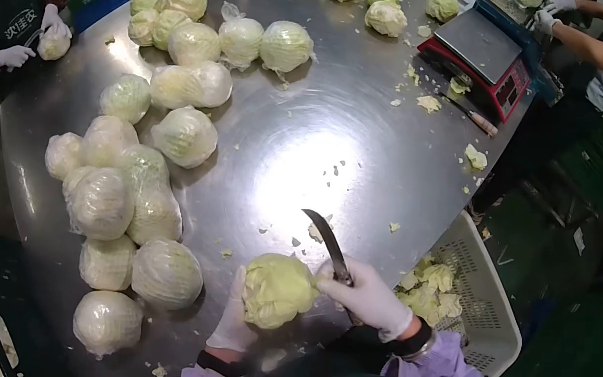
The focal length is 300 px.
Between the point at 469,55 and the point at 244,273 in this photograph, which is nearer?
the point at 244,273

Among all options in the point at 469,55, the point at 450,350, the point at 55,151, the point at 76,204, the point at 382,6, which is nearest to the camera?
the point at 450,350

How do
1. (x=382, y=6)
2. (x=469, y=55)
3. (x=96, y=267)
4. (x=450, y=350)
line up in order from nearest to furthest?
1. (x=450, y=350)
2. (x=96, y=267)
3. (x=469, y=55)
4. (x=382, y=6)

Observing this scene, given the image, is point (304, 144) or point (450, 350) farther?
point (304, 144)

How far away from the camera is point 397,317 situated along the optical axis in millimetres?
329

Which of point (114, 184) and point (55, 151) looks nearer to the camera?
point (114, 184)

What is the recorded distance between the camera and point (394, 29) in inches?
29.97

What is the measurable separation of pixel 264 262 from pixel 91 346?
0.382 m

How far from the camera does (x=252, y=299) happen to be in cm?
38.6

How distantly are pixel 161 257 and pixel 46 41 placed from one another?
2.942 ft

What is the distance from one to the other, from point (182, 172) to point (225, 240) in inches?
7.50

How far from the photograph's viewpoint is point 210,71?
2.006 ft

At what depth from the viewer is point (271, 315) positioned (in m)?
0.381

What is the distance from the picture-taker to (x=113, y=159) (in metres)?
0.553

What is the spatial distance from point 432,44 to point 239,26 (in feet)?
1.729

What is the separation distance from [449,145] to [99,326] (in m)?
0.838

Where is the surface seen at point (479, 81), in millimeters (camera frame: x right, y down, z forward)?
(488, -276, 678)

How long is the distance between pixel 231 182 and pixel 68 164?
1.282ft

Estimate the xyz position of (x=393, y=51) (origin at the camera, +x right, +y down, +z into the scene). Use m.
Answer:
(0.273, -0.388, 0.784)

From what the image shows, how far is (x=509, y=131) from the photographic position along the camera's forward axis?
71.6 cm

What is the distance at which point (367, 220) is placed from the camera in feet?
2.045

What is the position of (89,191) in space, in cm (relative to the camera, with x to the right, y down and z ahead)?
(-34.8, 1.0, 41.2)

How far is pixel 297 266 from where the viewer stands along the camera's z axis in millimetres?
404
